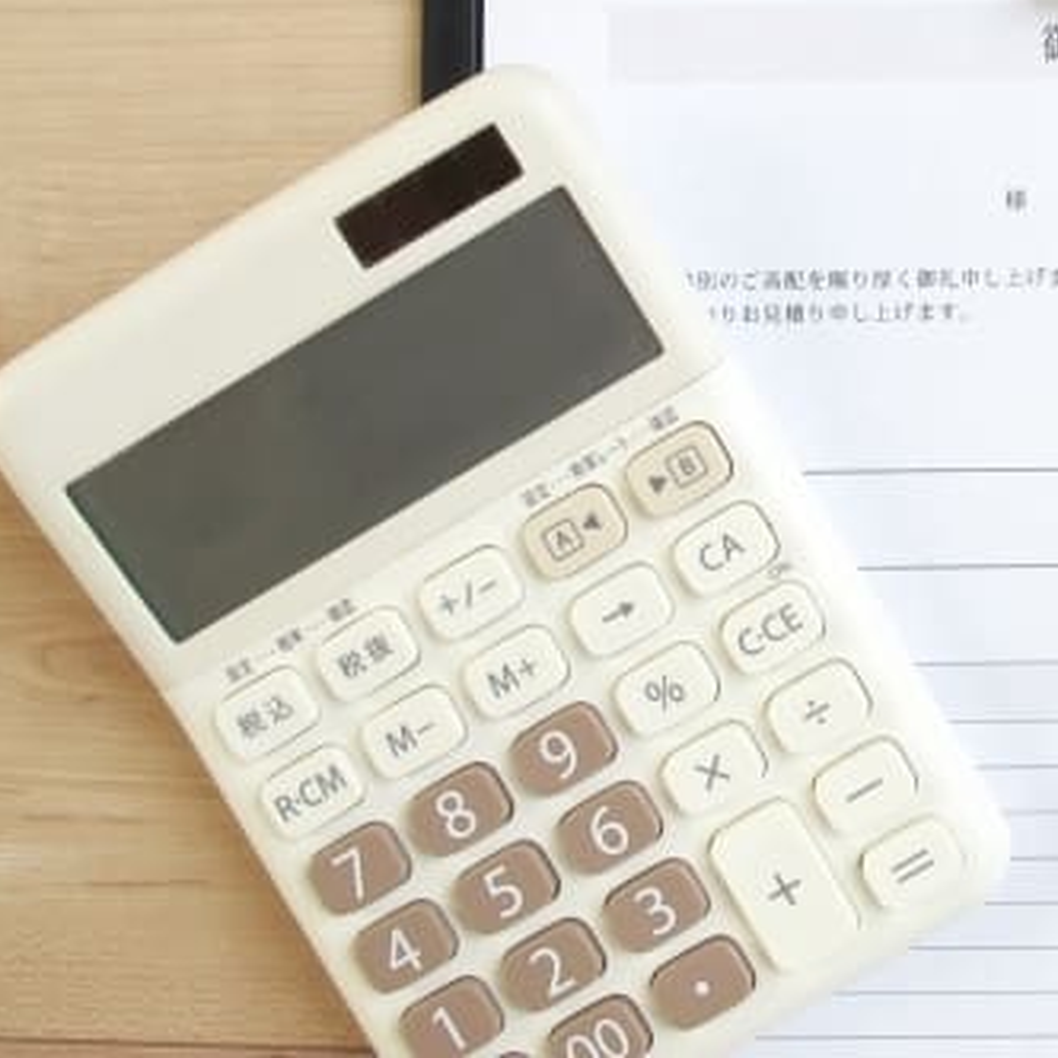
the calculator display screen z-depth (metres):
0.44
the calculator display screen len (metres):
0.09
